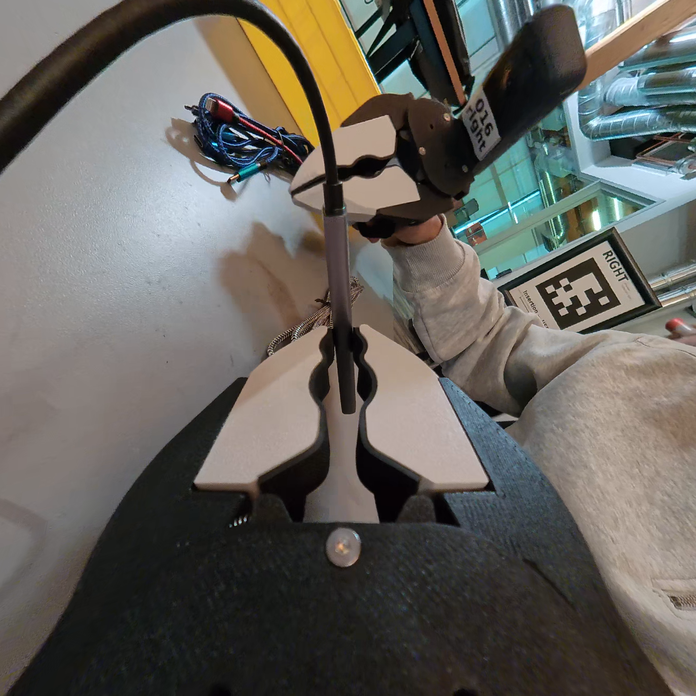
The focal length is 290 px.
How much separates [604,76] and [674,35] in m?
1.113

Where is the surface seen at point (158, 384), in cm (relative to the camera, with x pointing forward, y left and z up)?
(10.9, 7.1, -1.3)

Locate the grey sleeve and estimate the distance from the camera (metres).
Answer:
(471, 320), 0.397 metres

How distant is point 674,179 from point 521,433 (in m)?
3.897

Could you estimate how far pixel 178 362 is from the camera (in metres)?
0.119

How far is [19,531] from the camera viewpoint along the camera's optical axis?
0.227 ft

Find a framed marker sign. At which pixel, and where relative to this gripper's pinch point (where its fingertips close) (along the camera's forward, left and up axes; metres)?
(580, 286), offset (0.694, -0.667, 0.166)

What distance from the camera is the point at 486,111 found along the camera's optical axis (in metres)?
0.203

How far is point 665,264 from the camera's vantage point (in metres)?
2.629

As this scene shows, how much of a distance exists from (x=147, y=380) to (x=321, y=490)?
103 millimetres

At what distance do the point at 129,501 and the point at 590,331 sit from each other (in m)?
1.080

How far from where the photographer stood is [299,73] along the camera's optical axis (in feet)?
0.236

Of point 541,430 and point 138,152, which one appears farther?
point 541,430

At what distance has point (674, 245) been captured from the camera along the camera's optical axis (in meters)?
2.539

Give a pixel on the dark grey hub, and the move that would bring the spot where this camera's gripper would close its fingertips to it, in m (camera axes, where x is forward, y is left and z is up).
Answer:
(336, 256), offset (-0.038, 0.003, 0.023)

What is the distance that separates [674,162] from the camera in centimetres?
269.9

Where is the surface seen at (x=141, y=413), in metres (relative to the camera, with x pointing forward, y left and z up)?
(0.101, 0.071, -0.023)

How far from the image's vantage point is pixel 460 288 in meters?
0.362

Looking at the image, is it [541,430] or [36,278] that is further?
[541,430]
